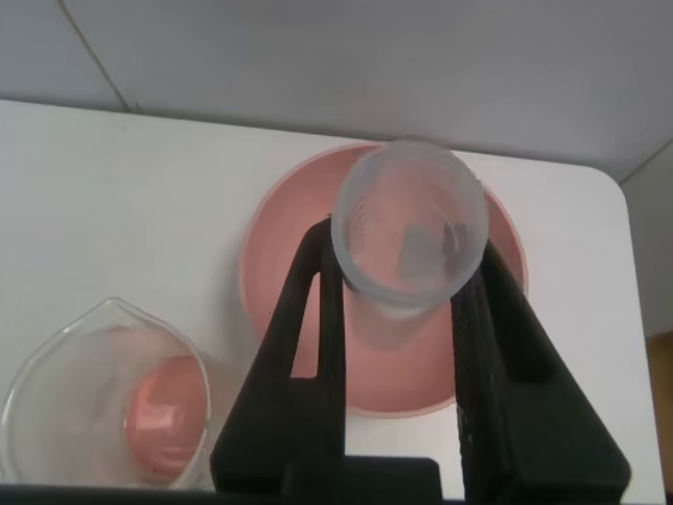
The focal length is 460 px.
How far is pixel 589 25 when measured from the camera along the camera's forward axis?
23.4 cm

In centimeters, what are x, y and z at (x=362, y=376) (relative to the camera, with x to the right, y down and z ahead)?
(1.5, 7.1, 25.9)

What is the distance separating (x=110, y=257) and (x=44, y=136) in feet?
0.373

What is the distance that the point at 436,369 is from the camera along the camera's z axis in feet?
0.842

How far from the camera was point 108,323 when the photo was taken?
0.293 meters

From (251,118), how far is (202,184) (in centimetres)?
6.2

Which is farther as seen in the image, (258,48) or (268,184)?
(268,184)

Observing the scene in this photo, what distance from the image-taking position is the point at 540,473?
0.063m

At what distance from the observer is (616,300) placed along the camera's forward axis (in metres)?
0.305

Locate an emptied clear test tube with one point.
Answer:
(405, 232)

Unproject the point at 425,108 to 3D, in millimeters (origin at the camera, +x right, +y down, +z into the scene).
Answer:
(61, -98, 309)

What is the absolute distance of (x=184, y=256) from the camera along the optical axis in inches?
12.26

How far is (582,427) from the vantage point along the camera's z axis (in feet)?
0.228

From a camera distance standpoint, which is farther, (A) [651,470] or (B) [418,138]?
(B) [418,138]

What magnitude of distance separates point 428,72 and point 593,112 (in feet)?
0.379

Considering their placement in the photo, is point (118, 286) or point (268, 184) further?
point (268, 184)

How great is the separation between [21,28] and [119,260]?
154 mm

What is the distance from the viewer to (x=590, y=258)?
1.037 feet
